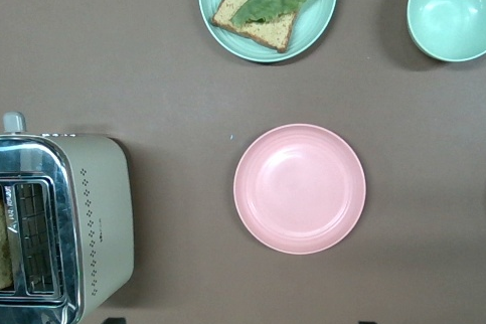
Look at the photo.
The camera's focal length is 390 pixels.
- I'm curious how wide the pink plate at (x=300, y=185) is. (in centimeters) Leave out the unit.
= 20.0
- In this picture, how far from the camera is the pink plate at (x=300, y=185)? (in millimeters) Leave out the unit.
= 609
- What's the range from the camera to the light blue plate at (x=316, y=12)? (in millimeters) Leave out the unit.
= 562
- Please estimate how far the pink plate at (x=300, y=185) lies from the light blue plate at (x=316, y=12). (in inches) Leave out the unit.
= 10.0
